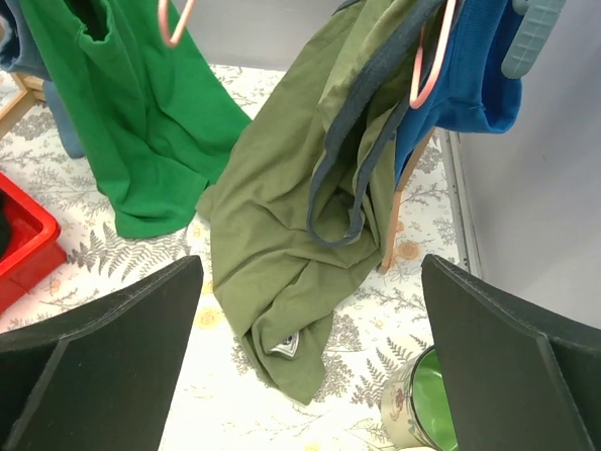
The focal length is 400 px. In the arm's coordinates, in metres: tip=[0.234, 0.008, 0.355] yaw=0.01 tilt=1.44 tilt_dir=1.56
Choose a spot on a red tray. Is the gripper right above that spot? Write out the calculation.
Red tray: pixel (34, 254)
Where the gripper would land: (286, 395)
Offset right in the image ≈ -0.277 m
Offset up in the image ≈ 0.127 m
Image right, in the arm's axes = (cos(yaw), sin(yaw)) = (cos(0.01), sin(0.01)) = (1.000, 0.010)
Image up, in the arm's axes = (-sin(yaw), cos(yaw)) = (-0.010, 1.000)
Move = offset right · image right + offset up · image up = -0.277 · (1.000, 0.010) + 0.127 · (-0.010, 1.000) = (-0.278, 0.124) m
New position = tip + move = (0.234, 0.008) + (-0.278, 0.124) = (-0.044, 0.132) m
Distance to move = √((-0.278)² + 0.124²) = 0.304 m
Lined up (within 0.02 m)? 0.304 ≥ 0.02, so no
